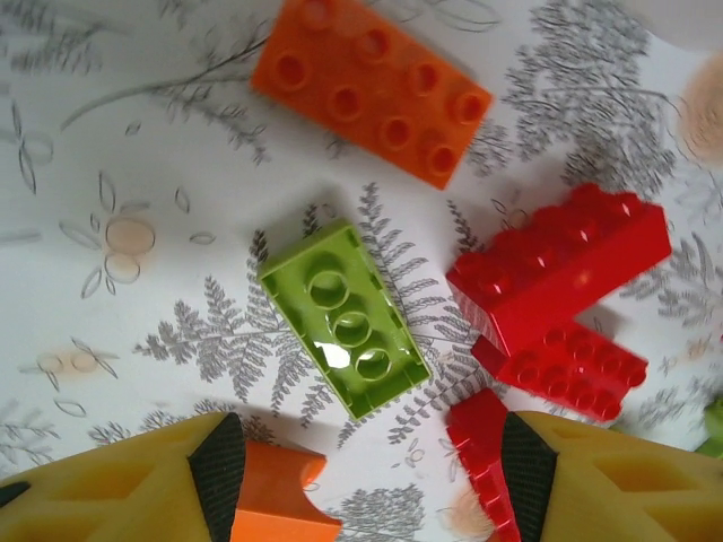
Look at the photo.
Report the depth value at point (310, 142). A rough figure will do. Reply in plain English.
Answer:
Relative to the camera, point (310, 142) sits at a depth of 13 cm.
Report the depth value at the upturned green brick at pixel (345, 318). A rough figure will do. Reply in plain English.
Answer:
Relative to the camera, the upturned green brick at pixel (345, 318) sits at a depth of 14 cm.
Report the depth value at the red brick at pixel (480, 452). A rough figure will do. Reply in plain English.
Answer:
Relative to the camera, the red brick at pixel (480, 452) sits at a depth of 16 cm.
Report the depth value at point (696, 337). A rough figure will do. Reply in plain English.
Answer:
Relative to the camera, point (696, 337) sits at a depth of 20 cm.
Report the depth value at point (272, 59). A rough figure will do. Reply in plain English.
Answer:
Relative to the camera, point (272, 59) sits at a depth of 11 cm.
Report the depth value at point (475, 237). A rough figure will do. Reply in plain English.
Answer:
Relative to the camera, point (475, 237) sits at a depth of 15 cm.
